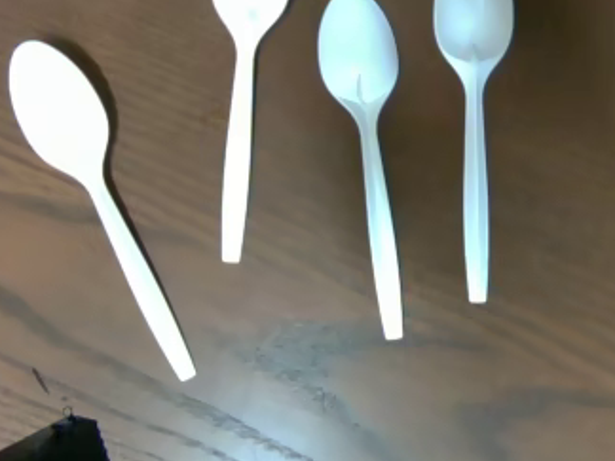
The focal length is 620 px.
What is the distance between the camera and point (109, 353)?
29.8 cm

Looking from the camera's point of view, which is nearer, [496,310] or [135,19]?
[496,310]

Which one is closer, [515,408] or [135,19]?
[515,408]

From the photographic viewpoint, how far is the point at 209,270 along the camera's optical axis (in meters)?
0.29

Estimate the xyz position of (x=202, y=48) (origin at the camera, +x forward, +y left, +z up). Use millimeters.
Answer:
(301, 49, 86)

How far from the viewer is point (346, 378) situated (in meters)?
0.28

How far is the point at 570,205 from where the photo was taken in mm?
278

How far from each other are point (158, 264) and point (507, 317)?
0.17 meters

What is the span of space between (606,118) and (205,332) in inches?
8.44

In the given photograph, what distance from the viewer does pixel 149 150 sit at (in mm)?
301

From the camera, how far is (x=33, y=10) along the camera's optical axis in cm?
31.1

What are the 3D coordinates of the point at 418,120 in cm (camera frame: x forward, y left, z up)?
(28.8, -5.3, 5.2)

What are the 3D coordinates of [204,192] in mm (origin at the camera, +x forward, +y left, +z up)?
(297, 47, 18)

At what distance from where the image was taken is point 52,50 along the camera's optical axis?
11.67 inches

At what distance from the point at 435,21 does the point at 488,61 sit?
0.03 metres

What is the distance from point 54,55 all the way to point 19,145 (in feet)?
0.15

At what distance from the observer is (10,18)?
312mm

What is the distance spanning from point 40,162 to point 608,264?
10.67 inches

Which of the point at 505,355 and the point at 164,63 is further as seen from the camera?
the point at 164,63

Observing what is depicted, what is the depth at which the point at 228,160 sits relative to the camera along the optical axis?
0.30 metres

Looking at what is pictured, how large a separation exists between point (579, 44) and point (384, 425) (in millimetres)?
204
